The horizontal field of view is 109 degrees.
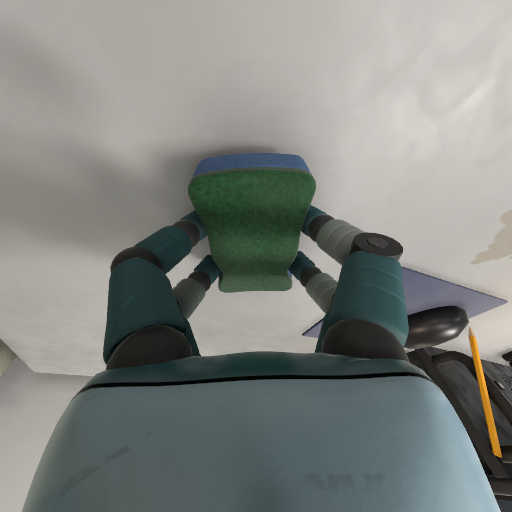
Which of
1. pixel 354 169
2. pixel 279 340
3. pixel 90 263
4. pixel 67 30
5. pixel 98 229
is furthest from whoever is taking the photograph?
pixel 279 340

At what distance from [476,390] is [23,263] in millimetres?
734

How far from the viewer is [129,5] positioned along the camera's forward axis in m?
0.077

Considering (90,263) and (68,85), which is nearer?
(68,85)

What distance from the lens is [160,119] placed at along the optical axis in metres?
0.104

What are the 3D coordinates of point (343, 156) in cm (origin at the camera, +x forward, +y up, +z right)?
(12.1, 6.7, 5.8)

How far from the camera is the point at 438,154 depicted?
12.2 centimetres

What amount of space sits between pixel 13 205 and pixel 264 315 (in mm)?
266

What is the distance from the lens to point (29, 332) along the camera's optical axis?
0.903ft

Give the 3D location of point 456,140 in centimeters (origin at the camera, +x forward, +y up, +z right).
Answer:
(11.7, 7.5, 13.0)

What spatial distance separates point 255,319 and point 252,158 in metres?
0.232

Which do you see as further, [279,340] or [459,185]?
[279,340]

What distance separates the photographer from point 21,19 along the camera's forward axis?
0.078 m

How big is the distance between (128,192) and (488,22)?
8.48 inches

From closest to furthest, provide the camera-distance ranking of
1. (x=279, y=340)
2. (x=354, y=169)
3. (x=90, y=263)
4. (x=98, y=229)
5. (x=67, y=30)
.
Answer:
(x=67, y=30), (x=354, y=169), (x=98, y=229), (x=90, y=263), (x=279, y=340)

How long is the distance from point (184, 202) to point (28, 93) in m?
0.089

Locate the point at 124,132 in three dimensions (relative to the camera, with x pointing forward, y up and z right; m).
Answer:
(0.107, 0.073, -0.078)

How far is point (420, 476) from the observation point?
0.023 m

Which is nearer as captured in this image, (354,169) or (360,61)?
(360,61)

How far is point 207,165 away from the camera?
9.4 cm

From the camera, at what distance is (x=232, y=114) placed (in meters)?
0.103

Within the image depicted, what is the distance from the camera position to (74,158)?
0.116 meters

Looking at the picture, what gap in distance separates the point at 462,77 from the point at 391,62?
4.2cm
